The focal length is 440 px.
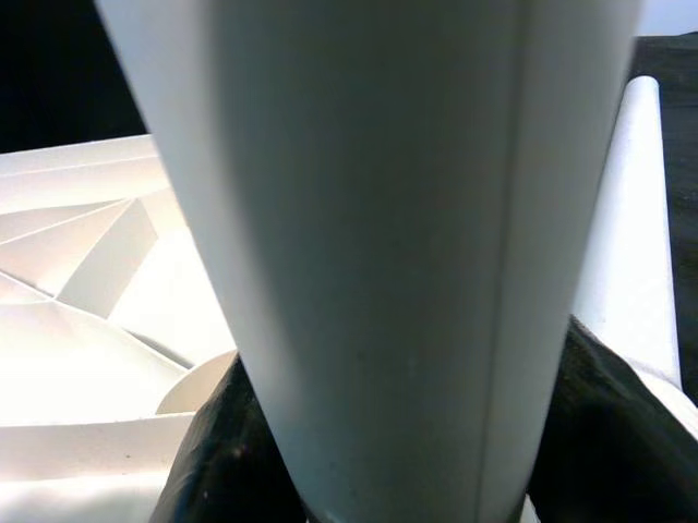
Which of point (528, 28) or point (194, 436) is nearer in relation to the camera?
point (528, 28)

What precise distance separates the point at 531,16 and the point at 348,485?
57 millimetres

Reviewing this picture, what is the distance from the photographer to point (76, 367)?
0.595 ft

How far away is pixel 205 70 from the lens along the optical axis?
42 mm

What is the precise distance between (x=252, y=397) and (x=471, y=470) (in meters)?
0.031

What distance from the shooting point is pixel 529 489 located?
6.7 cm

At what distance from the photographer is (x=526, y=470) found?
0.205ft

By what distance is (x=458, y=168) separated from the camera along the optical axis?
4.3 cm

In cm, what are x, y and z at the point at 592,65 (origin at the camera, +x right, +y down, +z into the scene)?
(2.6, -2.0, 4.6)

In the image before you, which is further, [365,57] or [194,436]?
[194,436]

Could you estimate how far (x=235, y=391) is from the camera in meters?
0.065

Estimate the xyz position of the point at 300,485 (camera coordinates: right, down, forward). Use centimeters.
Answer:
(-0.7, 3.2, 6.2)

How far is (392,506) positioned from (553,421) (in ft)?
0.084

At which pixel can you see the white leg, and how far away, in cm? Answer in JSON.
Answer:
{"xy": [404, 251], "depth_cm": 4.6}

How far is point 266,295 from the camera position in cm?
5.3

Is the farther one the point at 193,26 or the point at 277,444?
the point at 277,444

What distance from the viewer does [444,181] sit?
44 millimetres
